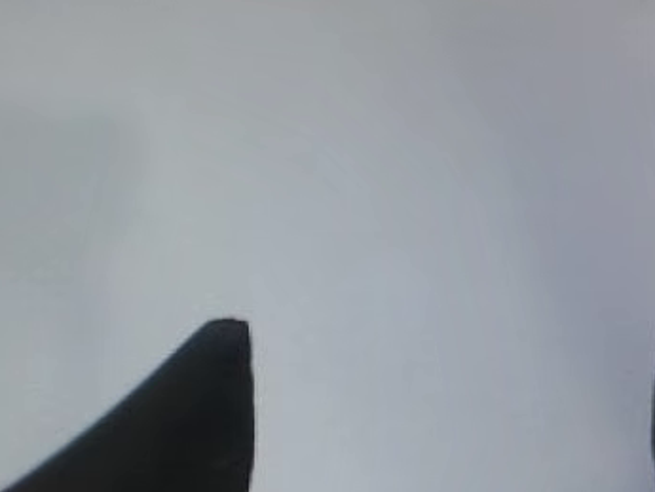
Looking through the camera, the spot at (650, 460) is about 13.6 inches away.
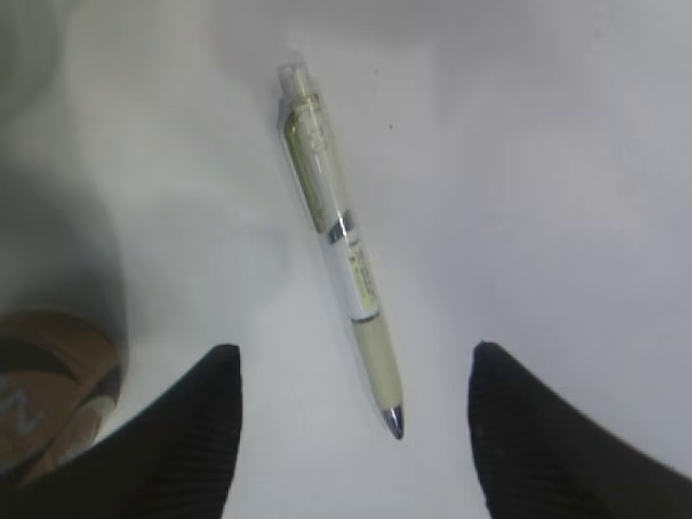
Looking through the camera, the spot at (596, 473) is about 2.8 inches away.
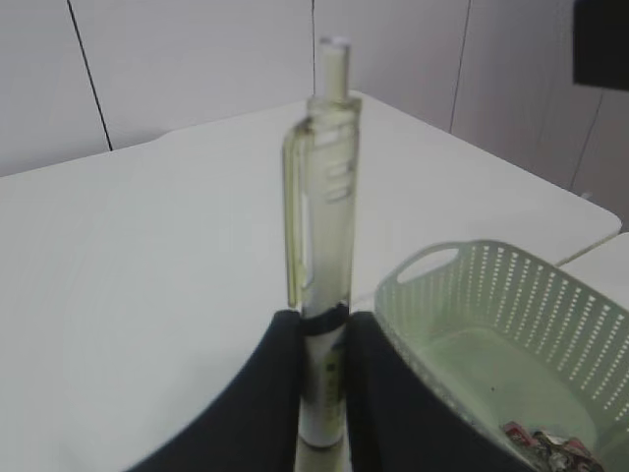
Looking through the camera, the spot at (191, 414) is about 15.5 inches away.
